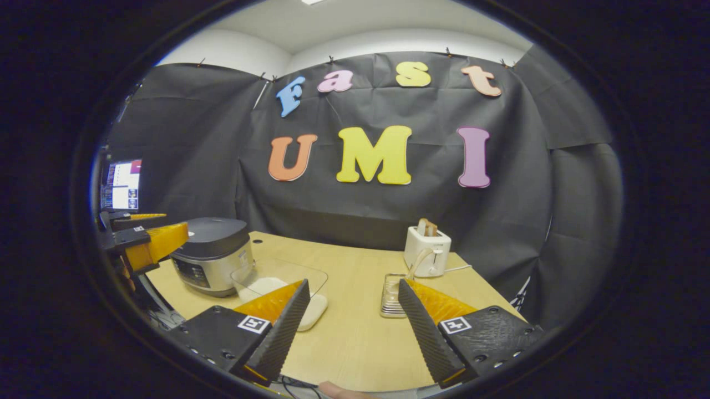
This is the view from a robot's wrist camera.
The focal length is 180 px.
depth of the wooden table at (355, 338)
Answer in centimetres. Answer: 28.8 centimetres
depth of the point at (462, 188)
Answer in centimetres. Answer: 66.5 centimetres
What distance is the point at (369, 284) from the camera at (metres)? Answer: 0.533 metres
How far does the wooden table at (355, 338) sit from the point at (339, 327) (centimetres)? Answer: 4.9 centimetres
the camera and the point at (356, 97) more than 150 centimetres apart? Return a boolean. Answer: false
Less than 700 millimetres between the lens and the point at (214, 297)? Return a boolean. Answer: true
